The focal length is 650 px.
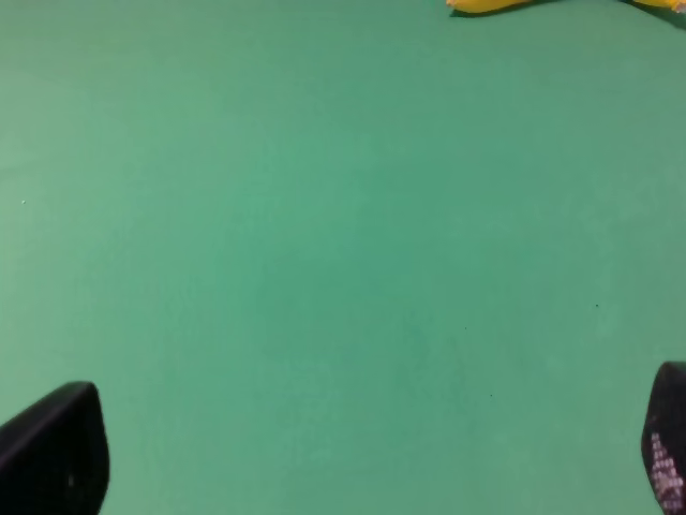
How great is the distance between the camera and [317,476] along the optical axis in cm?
34.3

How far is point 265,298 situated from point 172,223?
0.286 ft

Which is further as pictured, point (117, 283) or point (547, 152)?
point (547, 152)

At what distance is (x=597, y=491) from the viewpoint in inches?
13.25

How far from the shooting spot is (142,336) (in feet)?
1.28

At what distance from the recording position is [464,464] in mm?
345

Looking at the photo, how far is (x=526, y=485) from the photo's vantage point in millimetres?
339

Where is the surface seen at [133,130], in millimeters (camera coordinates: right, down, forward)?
(-152, -90, 480)

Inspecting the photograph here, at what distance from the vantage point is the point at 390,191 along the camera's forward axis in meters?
0.44

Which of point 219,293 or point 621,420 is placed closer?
point 621,420

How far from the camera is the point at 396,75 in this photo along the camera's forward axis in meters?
0.51

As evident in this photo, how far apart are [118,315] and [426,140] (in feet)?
0.79

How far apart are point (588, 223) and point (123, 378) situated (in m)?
0.30

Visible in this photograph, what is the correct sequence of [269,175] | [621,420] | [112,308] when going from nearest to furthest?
[621,420] < [112,308] < [269,175]

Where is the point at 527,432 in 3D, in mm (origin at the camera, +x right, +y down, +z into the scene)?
(100, 96, 353)

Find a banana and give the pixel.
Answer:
(493, 5)

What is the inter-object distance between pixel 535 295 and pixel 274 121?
8.79 inches

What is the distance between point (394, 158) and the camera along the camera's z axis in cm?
46.0
